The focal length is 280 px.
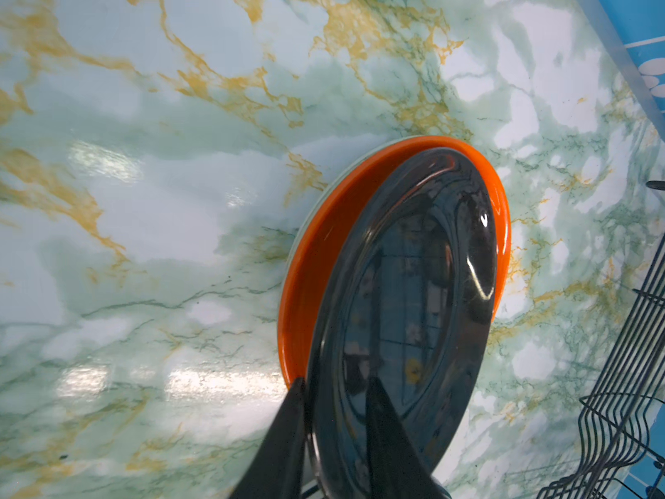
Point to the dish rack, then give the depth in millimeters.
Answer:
(649,345), 425 millimeters

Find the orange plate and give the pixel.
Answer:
[321,241]

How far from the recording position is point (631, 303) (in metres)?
0.361

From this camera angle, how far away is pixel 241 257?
13.0 centimetres

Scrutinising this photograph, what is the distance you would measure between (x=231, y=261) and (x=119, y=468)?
0.106 metres

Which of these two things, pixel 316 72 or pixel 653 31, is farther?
pixel 653 31

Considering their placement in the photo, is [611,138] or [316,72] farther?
[611,138]

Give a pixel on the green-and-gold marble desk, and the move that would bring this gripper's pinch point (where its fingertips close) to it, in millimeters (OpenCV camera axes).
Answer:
(114, 216), offset (-83, -57, 7)

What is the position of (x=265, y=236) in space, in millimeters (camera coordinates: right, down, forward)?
(-32, -6, 132)

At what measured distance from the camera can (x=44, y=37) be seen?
0.084 m

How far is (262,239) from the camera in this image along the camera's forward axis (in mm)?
132

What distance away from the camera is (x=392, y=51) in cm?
13.3

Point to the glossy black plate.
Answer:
(415, 280)

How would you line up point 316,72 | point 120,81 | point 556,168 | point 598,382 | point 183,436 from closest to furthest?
point 120,81, point 316,72, point 183,436, point 556,168, point 598,382

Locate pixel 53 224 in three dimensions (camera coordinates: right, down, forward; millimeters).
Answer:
(-99, -8, 98)

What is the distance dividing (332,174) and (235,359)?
0.331ft

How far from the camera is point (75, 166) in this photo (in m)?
0.096

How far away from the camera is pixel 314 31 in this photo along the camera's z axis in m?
0.115

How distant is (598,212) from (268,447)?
0.338m

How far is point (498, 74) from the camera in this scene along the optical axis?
0.542ft

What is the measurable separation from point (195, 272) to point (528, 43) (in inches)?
9.00
